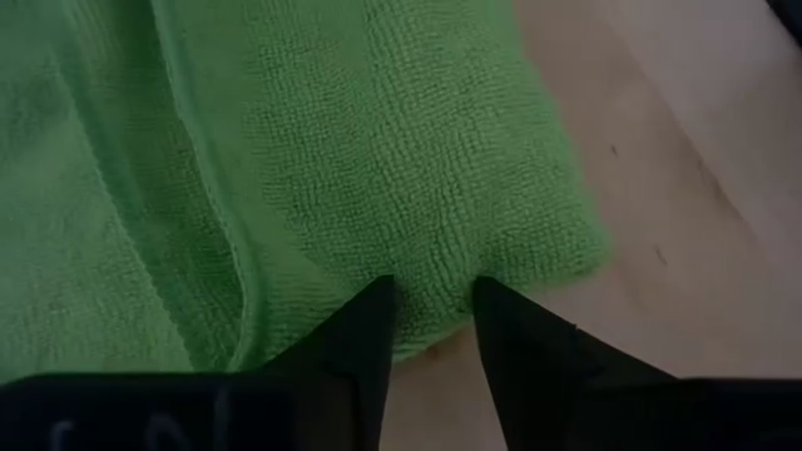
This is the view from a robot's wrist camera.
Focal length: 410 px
> What's the left-right separation from the fingertips to the green towel at [268, 150]?
0.049 meters to the left
> Tool tip moves 0.048 meters along its heading. Still short of the green towel at [268, 150] afterwards?
Nope
